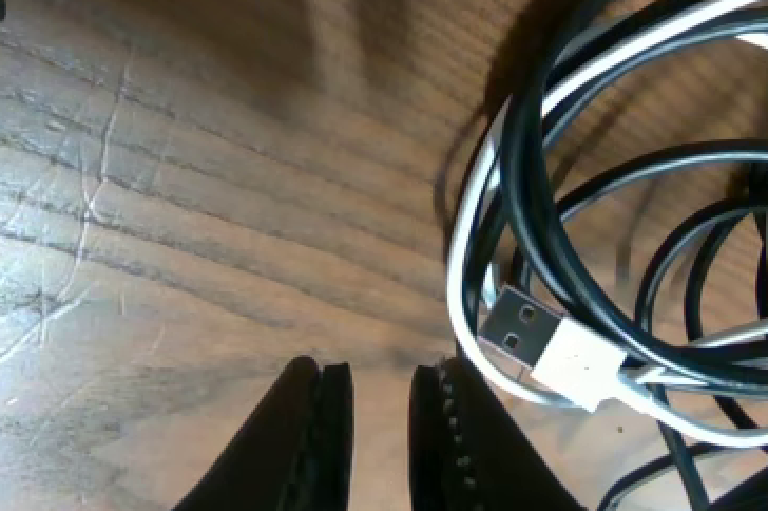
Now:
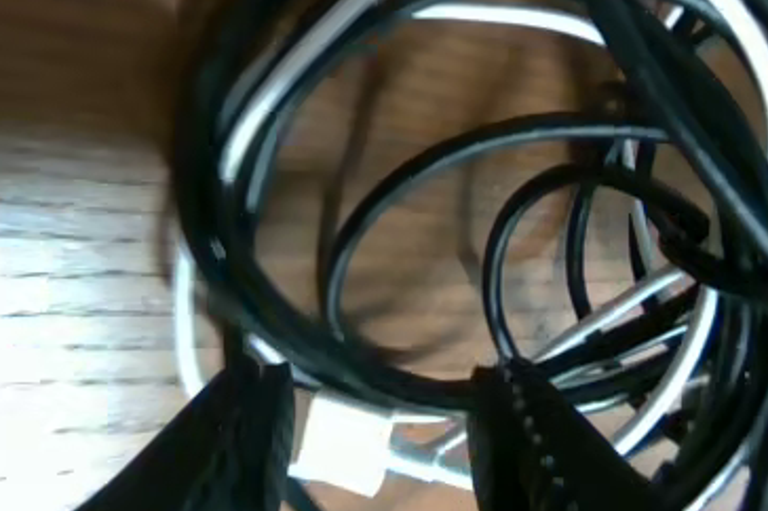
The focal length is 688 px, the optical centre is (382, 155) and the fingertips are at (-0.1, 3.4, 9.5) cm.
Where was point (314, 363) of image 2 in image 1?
[569, 294]
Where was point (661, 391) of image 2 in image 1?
out of view
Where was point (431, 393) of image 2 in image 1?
[651, 343]
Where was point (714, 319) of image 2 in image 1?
out of view
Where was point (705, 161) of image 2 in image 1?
out of view
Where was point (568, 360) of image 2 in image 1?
[745, 350]
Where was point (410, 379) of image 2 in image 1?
[635, 327]
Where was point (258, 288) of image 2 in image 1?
[550, 220]
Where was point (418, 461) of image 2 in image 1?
[638, 395]
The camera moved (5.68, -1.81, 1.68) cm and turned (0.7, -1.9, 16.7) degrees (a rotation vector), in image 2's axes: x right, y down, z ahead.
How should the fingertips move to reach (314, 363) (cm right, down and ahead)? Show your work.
In image 1: (569, 294)
Lens distortion: small
Without the rotation = (569, 294) rotated by (-0.7, 1.9, -16.7) degrees = (628, 240)
Shift in x = 628 − 314 = 314 px
Pixels from centre = 628 − 382 = 246 px
Depth = (focal length × move right − pixels from centre × move ahead) ÷ shift = (688 × 5.68 − 246 × 1.68) ÷ 314 = (3907.84 − 413.28) ÷ 314 = 3494.56 ÷ 314 = 11.1 cm
Right of the camera = (x − centre x) × depth ÷ focal length = (314 − 382) × 11.1 ÷ 688 = -1.1 cm
Down from the camera = (y − centre y) × depth ÷ focal length = (363 − 155) × 11.1 ÷ 688 = 3.4 cm
From the fingertips = (right, down, depth) − fingertips = (-1.1, 3.4, 11.1) − (-0.1, 3.4, 9.5) = (-1.0, 0.0, 1.6) cm
Is that point where the fingertips would close? maybe
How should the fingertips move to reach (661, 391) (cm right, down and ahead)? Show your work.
In image 1: out of view, so can't triangulate
Depth ≈ 10.5 cm
Right of the camera = (x − centre x) × depth ÷ focal length = (661 − 382) × 10.5 ÷ 688 = 4.3 cm
Down from the camera = (y − centre y) × depth ÷ focal length = (391 − 155) × 10.5 ÷ 688 = 3.6 cm
From the fingertips = (right, down, depth) − fingertips = (4.3, 3.6, 10.5) − (-0.1, 3.4, 9.5) = (4.4, 0.2, 1.0) cm
Is that point where the fingertips would close? maybe
